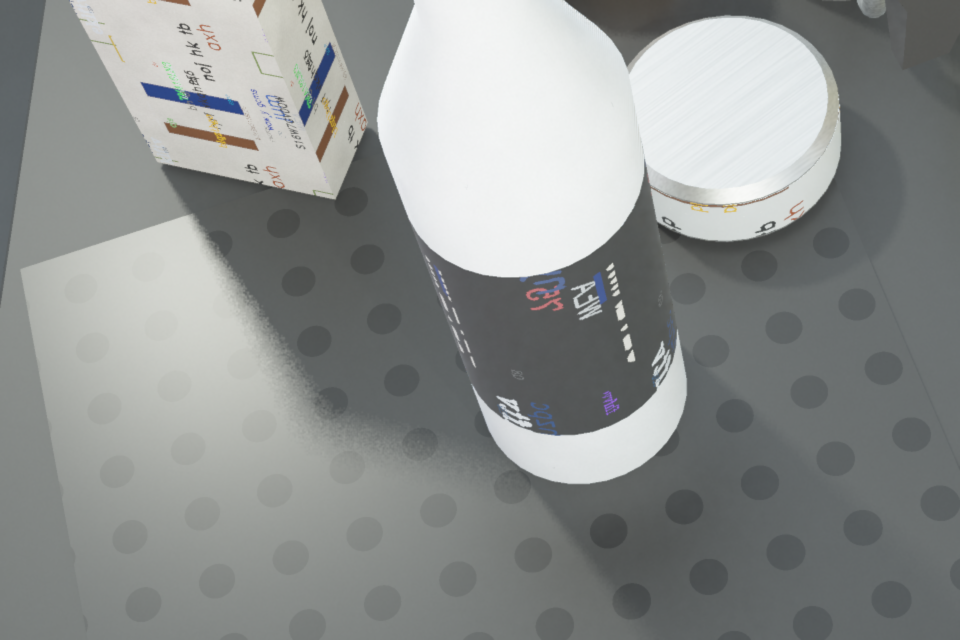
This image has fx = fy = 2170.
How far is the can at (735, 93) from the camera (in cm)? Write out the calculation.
Physical size ≈ 8.7 cm
Opposite edges: (720, 16), (763, 235)
Size in the image = √((763 − 720)² + (235 − 16)²) = 223 px
Distance from the camera = focal length × physical size ÷ size in the image = 2170 × 8.7 ÷ 223 = 84.7 cm
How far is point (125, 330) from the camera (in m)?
0.85
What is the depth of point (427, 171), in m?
0.62
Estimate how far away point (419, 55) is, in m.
0.60
